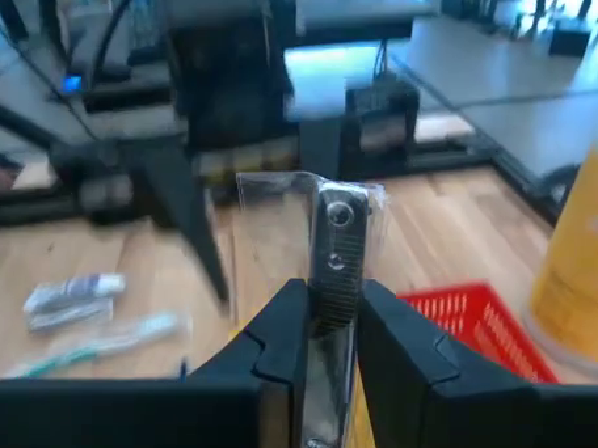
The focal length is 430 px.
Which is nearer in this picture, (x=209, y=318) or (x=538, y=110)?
(x=209, y=318)

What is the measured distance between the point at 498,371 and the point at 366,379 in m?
0.036

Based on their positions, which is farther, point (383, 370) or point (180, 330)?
point (180, 330)

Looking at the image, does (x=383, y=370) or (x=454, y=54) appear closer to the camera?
(x=383, y=370)

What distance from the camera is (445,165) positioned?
62.7cm

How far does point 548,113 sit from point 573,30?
137.1 centimetres

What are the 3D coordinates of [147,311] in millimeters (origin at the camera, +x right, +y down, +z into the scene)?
(-156, 90, 440)

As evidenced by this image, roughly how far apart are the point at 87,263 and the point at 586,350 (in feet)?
1.690

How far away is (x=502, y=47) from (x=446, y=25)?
2.824 ft

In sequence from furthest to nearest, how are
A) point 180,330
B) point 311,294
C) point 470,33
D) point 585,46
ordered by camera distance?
1. point 470,33
2. point 585,46
3. point 180,330
4. point 311,294

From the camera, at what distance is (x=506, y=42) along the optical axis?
3.935 metres

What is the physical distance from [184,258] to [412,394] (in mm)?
461

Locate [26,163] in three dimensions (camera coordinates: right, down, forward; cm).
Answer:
(-43.3, -9.7, 67.3)

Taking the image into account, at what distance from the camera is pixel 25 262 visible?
0.508m

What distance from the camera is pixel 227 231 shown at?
541mm

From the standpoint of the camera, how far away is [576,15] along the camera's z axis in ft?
12.865

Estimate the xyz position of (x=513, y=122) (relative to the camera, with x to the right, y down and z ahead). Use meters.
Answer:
(1.356, -0.642, 2.677)

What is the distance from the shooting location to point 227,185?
0.224 m

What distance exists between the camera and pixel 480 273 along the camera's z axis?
0.464 meters

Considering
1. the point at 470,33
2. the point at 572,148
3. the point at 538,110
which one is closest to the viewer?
the point at 572,148

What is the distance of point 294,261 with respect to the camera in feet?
0.414

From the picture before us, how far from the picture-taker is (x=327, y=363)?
100 millimetres

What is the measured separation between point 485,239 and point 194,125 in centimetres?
41.2
